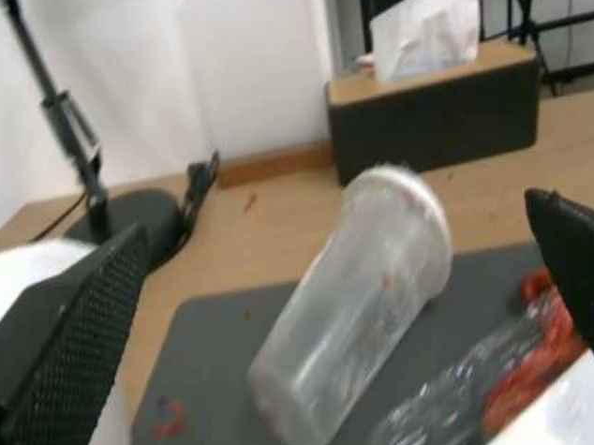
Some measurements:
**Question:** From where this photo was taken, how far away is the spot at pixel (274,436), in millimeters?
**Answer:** ~310 millimetres

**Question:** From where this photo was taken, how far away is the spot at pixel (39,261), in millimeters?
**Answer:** ~350 millimetres

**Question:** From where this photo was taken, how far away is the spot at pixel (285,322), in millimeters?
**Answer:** ~288 millimetres

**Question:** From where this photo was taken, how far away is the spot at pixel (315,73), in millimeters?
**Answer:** ~563 millimetres

